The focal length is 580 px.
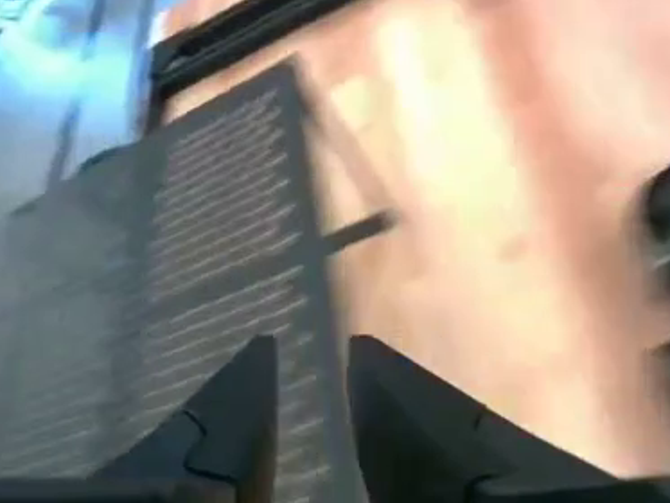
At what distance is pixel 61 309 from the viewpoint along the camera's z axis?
288 mm

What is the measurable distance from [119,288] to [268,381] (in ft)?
0.700

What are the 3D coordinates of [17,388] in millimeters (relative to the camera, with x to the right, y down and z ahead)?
(-159, 69, 271)

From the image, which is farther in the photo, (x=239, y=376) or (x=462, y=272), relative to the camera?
(x=462, y=272)

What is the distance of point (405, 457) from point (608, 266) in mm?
299

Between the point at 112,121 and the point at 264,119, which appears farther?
the point at 112,121

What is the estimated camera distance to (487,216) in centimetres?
39.0

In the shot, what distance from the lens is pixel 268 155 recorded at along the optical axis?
27.7cm

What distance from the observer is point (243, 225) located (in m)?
0.259

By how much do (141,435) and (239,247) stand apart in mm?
89

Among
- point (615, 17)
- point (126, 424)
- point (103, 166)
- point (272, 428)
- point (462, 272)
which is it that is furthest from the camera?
point (615, 17)

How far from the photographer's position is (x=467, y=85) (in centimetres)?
45.7

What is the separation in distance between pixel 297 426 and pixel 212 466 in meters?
0.143

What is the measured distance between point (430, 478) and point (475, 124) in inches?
15.44

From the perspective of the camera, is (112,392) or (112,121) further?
(112,121)

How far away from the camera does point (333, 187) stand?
0.464 meters

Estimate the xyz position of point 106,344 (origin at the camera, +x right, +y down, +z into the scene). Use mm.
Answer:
(-106, 43, 259)

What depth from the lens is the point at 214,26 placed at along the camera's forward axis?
2.123 feet

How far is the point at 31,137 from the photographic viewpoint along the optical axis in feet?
8.972

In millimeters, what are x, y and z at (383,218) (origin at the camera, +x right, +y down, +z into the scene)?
(33, -23, 425)

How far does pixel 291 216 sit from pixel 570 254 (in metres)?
0.187

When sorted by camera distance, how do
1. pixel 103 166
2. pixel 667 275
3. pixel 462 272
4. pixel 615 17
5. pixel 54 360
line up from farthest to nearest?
pixel 615 17, pixel 462 272, pixel 103 166, pixel 667 275, pixel 54 360

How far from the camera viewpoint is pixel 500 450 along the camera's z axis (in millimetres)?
66
